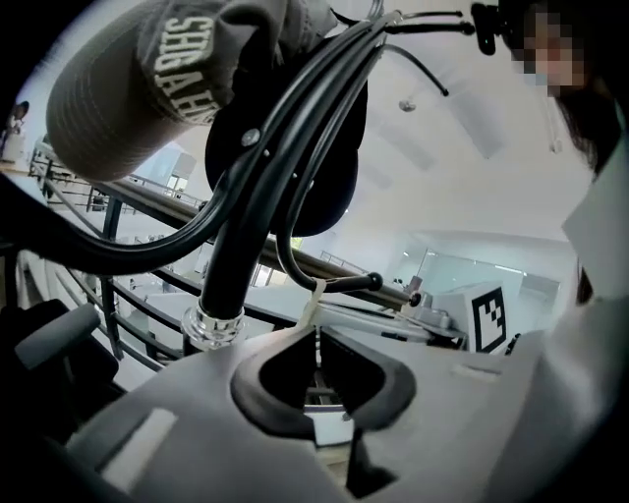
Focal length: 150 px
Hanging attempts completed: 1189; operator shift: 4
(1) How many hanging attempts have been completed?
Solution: A total of 1189 hanging attempts have been completed.
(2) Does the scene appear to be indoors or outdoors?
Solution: Indoors
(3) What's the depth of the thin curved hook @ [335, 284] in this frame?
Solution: 0.14 metres
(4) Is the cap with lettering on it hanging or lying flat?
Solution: Hanging
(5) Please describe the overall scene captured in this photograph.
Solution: The photograph is a wide-angle view past dark gripper jaws towards a black stand with curved arms, from which a cap with pale lettering hangs. Behind it are curved railings, a white ceiling and a black-and-white square marker. A person with dark hair and a blurred face is partly visible at the upper right.
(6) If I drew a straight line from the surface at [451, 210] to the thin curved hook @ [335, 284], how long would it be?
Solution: 3.57 metres
